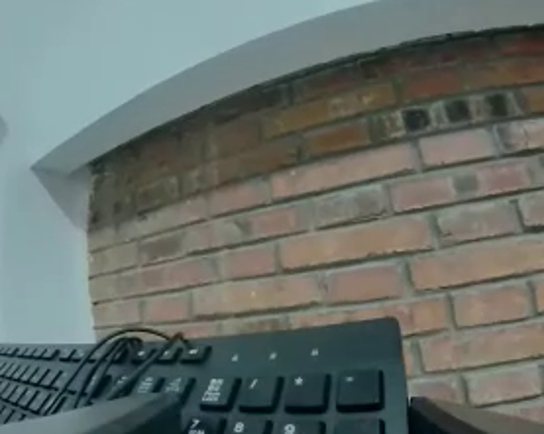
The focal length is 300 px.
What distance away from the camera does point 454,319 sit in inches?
13.66

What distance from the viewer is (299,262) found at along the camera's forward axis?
45.0 cm

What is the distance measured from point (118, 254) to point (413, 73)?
661 mm

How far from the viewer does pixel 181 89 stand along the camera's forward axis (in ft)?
1.545

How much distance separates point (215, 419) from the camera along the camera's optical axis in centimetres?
8.7

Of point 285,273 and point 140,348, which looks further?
point 285,273

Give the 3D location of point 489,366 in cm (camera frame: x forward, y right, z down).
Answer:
(31.2, 29.6, 19.5)

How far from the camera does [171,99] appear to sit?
489mm

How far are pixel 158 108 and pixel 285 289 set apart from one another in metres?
0.382

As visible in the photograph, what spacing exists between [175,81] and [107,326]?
508 millimetres

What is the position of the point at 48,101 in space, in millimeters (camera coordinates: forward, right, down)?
(544, -470, -255)

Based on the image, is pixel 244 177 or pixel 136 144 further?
pixel 136 144

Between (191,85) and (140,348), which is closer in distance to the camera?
(140,348)

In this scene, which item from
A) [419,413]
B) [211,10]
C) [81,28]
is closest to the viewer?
[419,413]

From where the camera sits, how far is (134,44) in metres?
0.466

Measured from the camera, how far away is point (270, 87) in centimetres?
54.4

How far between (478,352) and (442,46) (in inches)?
19.42

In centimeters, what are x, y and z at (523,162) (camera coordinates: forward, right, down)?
(35.7, 36.6, -9.3)

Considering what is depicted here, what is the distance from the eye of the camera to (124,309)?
0.565 m

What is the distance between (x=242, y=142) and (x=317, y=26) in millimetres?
234

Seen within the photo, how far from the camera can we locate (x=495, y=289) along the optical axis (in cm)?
33.5

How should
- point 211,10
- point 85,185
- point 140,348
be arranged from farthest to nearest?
point 85,185 > point 211,10 > point 140,348

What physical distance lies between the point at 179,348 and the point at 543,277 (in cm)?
45.7
